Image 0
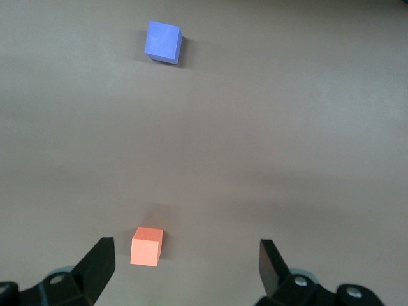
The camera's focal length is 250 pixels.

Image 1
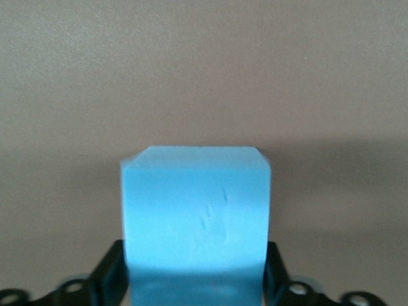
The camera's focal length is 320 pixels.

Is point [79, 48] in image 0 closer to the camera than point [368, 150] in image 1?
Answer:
no
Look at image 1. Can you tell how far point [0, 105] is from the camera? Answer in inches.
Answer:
approx. 7.1 inches
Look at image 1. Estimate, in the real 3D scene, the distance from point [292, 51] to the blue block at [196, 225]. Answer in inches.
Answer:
approx. 4.1 inches
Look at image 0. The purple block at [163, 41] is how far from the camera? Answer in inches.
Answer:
approx. 18.6 inches
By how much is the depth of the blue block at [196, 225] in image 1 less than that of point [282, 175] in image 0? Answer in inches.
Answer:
18.0 inches
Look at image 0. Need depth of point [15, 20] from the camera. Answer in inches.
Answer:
approx. 20.2 inches
